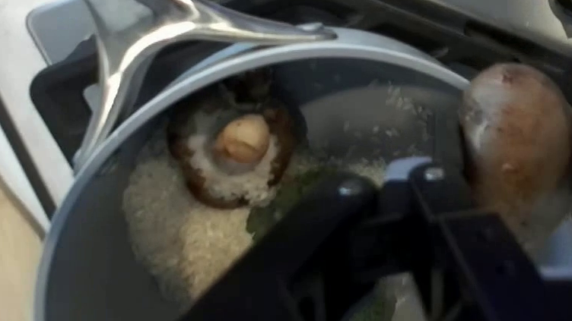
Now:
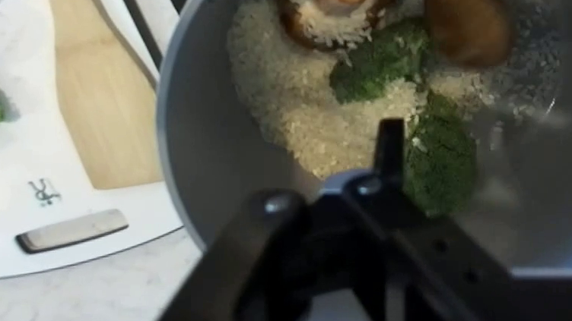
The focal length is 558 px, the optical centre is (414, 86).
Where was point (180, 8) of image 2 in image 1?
[74, 174]
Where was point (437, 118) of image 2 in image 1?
hidden
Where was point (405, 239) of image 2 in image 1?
on the gripper
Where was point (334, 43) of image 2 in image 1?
[234, 197]
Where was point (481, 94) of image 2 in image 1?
hidden
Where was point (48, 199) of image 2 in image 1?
out of view
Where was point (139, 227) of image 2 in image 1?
out of view
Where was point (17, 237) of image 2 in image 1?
out of view
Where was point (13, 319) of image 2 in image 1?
out of view
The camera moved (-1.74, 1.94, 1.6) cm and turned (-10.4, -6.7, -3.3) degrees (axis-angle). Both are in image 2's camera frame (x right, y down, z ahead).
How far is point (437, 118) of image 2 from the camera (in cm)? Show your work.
In image 1: hidden, so can't triangulate
Depth ≈ 29.4 cm
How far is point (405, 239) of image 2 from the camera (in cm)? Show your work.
In image 1: it moves with the camera, so can't triangulate
Depth ≈ 9.5 cm
